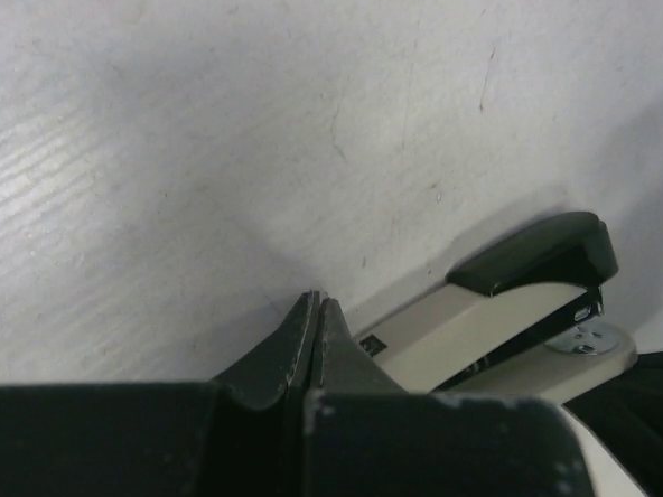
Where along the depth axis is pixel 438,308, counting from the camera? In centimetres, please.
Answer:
The camera is 15.7 centimetres from pixel 438,308.
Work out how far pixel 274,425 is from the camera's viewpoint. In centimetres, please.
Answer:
Pixel 274,425 sits about 4.8 centimetres away.
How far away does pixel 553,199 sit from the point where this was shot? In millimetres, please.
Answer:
Roughly 182 millimetres.
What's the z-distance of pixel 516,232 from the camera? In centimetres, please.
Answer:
About 17.9 centimetres from the camera.
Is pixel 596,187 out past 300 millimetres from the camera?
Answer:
No
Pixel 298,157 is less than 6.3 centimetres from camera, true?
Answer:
No
